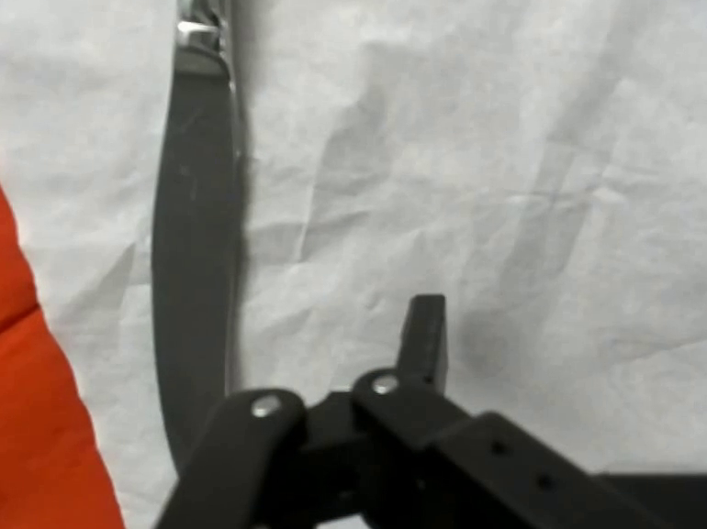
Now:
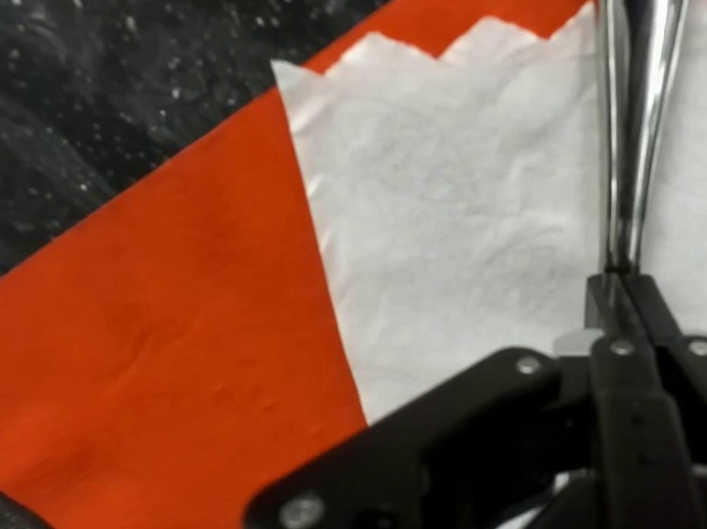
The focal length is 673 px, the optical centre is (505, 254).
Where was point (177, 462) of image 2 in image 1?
out of view
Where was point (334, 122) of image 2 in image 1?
out of view
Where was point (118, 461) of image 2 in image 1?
out of view
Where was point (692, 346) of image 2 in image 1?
on the gripper
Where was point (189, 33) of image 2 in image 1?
out of view
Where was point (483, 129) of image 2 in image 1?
out of view
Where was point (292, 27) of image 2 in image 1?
out of view
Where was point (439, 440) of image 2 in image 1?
on the gripper
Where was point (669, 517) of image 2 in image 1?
on the gripper
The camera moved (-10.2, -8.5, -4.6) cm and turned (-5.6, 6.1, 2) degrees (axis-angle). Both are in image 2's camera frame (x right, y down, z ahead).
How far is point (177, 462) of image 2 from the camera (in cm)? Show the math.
Match in image 1: out of view, so can't triangulate
Estimated depth ≈ 19.4 cm
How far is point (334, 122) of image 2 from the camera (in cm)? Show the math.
Match in image 1: out of view, so can't triangulate
Estimated depth ≈ 16.2 cm
